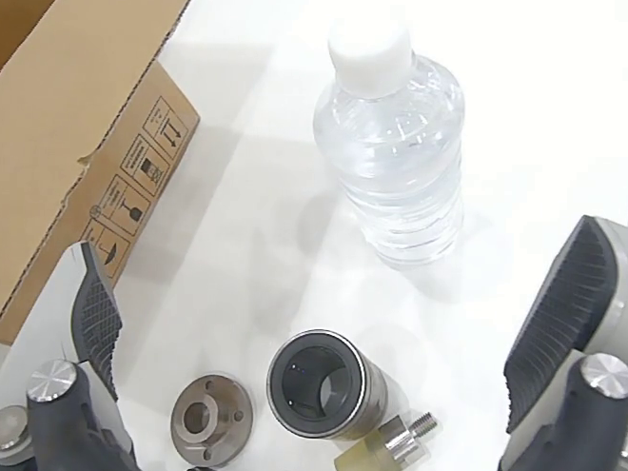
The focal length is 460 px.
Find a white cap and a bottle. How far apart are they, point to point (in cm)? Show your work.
White cap: pixel (369, 49), depth ≈ 15.6 cm
Bottle: pixel (390, 119), depth ≈ 18.0 cm
Gap in the image plane ≈ 2.3 cm
Depth gap = 18.0 - 15.6 = 2.4 cm
Distance = √(gap in the image plane² + depth gap²) = √(2.3² + 2.4²) = 3.3 cm
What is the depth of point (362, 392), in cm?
21.1
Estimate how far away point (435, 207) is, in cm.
23.1
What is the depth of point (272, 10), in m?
0.459
